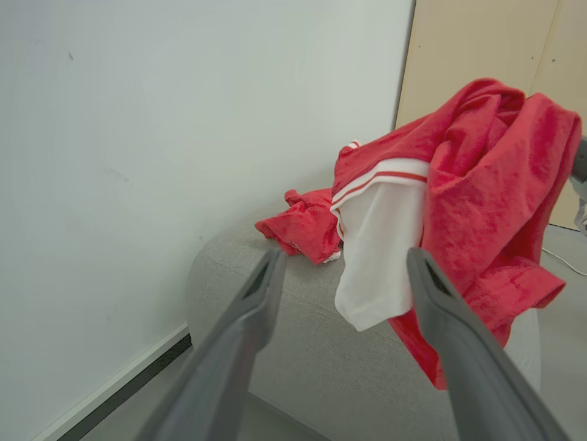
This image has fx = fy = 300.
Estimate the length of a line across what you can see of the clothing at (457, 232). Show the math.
Real span ~ 13.9 cm
Edge pixels: (338, 219), (541, 242)
Span in the image = sqrt((541 - 338)**2 + (242 - 219)**2) = 204 px
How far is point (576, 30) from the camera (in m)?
1.084
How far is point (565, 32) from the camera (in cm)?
110.5
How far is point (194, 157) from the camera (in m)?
0.584
